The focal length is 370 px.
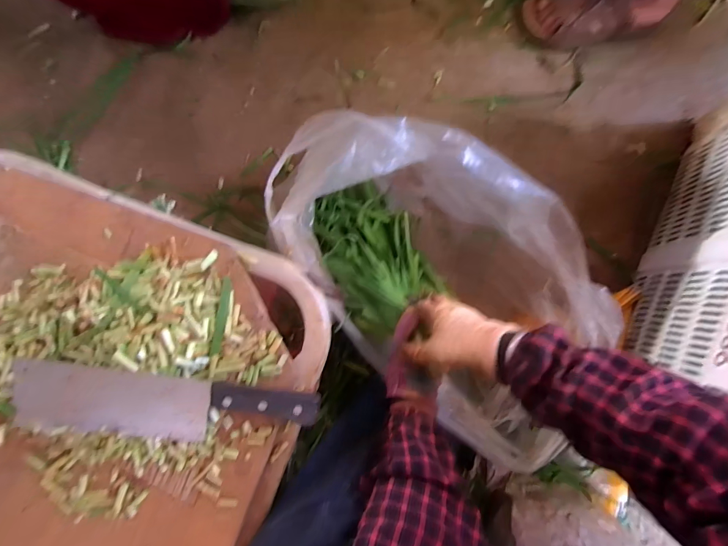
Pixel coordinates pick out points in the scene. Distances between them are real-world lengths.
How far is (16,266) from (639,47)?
103.2 cm

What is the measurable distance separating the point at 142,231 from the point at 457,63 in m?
0.64

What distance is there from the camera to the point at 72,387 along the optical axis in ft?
1.12

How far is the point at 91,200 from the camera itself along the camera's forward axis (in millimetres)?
402

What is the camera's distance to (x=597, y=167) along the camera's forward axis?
0.69 meters

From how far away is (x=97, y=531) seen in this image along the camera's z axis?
0.38m

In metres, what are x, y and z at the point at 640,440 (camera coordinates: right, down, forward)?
(0.223, 0.135, 0.299)

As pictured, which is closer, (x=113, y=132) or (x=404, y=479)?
(x=404, y=479)

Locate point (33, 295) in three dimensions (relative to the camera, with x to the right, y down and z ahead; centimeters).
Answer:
(-34.0, 2.3, 38.5)

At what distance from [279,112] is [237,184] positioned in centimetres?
17.2

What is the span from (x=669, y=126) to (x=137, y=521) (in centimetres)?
97.9

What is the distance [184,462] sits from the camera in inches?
14.29

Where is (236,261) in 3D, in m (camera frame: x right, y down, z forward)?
(-0.128, -0.012, 0.374)

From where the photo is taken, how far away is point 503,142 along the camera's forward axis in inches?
27.69

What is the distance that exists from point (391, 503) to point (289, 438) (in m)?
0.12

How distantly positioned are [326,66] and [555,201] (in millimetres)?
520

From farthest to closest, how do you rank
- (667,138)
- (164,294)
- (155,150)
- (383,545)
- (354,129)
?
1. (155,150)
2. (667,138)
3. (354,129)
4. (164,294)
5. (383,545)

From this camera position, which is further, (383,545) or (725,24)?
(725,24)

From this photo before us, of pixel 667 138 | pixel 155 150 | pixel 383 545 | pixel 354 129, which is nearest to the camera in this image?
pixel 383 545

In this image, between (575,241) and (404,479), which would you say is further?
(575,241)

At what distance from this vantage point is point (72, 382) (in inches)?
13.47

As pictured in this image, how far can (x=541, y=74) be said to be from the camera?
0.70 m

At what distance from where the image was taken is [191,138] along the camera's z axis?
773 mm
